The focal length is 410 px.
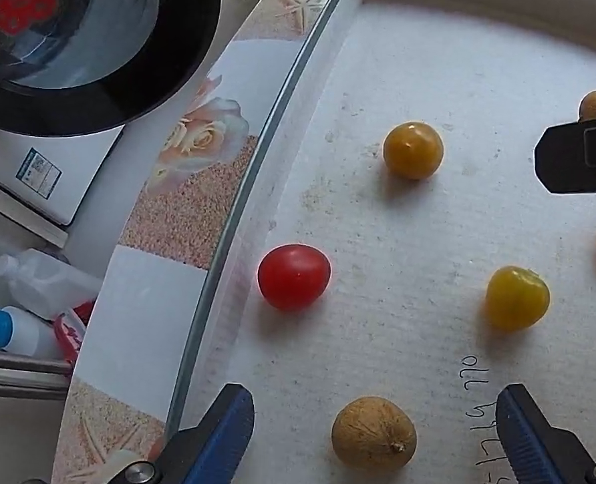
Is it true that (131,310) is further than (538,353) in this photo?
Yes

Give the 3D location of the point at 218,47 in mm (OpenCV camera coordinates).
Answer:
(-232, -527, 1021)

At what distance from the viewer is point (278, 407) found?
0.136 m

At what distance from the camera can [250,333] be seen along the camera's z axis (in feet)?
0.484

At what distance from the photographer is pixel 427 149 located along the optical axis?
0.467ft

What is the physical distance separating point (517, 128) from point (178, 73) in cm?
53.9

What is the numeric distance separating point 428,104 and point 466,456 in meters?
0.145

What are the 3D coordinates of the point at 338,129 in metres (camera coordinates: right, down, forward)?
(0.016, -0.048, 0.173)

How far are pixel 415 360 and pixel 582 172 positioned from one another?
82 mm

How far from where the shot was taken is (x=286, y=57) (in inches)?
7.91

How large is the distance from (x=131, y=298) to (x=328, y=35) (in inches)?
5.59

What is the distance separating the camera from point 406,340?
0.443 ft

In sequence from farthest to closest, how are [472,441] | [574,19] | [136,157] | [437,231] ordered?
[136,157]
[574,19]
[437,231]
[472,441]

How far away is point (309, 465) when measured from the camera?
0.413ft

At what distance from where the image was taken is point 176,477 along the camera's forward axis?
0.073m

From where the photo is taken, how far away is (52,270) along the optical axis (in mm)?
653

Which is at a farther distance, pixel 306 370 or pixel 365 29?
pixel 365 29

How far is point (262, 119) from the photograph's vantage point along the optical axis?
18.7 cm

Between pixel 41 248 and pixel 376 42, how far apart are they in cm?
91.6

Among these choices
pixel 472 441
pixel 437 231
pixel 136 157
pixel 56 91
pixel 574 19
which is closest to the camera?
pixel 472 441

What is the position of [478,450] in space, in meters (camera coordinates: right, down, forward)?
(0.059, 0.070, 0.116)

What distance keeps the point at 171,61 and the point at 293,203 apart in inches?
19.80

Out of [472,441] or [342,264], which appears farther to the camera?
[342,264]
